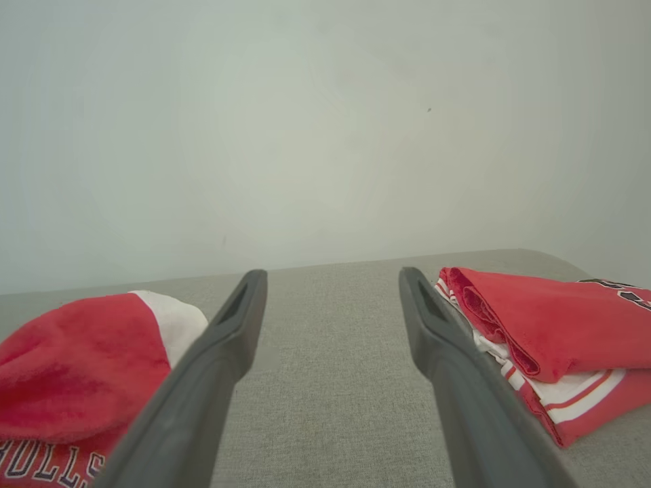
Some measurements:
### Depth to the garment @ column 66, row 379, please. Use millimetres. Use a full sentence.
From the lens, the garment @ column 66, row 379 is about 178 mm away.

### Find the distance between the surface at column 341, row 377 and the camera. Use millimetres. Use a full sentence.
From where the picture was taken, the surface at column 341, row 377 is about 256 mm away.

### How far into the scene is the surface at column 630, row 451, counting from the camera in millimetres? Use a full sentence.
From the viewpoint of this photo, the surface at column 630, row 451 is 183 mm away.

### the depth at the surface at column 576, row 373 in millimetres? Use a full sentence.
The surface at column 576, row 373 sits 225 mm from the camera.

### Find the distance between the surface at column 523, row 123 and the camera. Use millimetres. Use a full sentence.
The camera is separated from the surface at column 523, row 123 by 510 mm.

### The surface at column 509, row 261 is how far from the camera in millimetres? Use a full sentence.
Measured from the camera, the surface at column 509, row 261 is 432 mm away.

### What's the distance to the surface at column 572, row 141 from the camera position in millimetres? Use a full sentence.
The surface at column 572, row 141 lies at roughly 517 mm from the camera.

